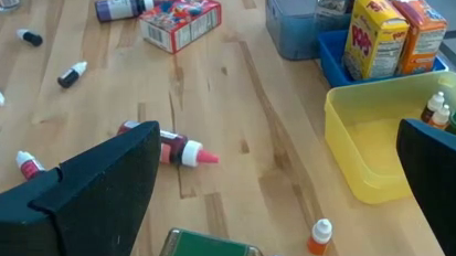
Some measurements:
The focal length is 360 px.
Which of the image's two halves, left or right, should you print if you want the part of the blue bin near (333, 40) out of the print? Left.
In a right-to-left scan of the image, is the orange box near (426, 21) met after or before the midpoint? Before.
